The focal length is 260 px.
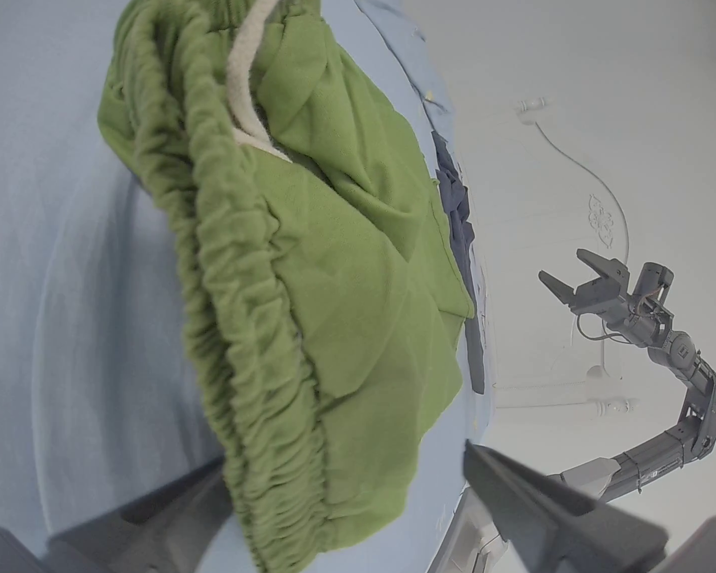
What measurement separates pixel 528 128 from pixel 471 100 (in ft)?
1.273

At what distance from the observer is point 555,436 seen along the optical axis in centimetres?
70.1

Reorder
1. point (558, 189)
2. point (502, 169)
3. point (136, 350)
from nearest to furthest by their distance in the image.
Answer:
point (136, 350)
point (558, 189)
point (502, 169)

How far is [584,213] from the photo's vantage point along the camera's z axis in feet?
2.715

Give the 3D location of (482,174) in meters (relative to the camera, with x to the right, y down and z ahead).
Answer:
(0.566, -0.527, 1.100)

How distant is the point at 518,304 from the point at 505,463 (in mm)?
1010

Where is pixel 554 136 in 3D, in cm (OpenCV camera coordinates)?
(89.0, -71.3, 94.7)

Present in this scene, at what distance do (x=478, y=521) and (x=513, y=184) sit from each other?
119.8 cm

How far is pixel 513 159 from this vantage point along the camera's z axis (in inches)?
40.62

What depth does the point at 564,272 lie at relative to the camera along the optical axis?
83.4 cm

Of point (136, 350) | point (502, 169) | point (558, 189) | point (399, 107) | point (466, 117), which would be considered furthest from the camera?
point (466, 117)

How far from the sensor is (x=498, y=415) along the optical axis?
83.0 cm

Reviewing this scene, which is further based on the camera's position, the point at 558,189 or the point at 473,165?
the point at 473,165

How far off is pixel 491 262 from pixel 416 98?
0.678m

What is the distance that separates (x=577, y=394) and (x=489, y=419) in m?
0.352

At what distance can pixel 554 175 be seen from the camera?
0.919 m

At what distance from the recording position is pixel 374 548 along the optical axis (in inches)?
4.86

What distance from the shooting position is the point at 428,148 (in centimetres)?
56.1

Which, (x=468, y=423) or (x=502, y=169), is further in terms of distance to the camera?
(x=502, y=169)

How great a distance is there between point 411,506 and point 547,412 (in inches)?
34.94

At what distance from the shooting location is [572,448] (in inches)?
25.77

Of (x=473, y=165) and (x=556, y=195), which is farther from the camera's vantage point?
(x=473, y=165)

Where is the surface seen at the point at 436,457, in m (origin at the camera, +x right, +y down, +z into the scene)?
(0.095, 0.200, 0.261)
